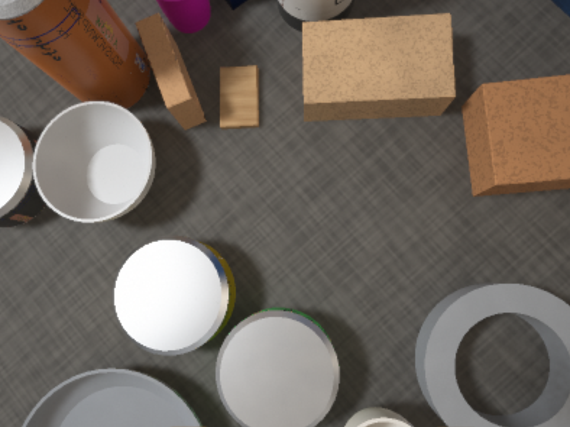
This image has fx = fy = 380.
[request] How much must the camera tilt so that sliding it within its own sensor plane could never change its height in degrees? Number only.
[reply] 11
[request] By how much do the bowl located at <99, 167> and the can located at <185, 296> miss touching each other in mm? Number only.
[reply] 26
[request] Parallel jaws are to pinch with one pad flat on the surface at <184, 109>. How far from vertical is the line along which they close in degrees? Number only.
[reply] 89
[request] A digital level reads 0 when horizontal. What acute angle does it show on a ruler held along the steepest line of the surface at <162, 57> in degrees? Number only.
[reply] 0
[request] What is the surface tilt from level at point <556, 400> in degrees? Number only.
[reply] 89
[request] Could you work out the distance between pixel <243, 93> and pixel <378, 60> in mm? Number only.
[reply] 106
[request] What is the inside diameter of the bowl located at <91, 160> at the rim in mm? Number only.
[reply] 87
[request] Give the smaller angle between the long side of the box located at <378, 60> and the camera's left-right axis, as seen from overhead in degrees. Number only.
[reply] 1
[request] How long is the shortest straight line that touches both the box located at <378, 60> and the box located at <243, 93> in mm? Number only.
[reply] 37
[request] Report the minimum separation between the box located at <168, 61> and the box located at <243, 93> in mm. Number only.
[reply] 12
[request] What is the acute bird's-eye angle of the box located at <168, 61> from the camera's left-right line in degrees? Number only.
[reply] 68
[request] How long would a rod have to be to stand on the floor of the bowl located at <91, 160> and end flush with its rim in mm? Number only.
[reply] 34
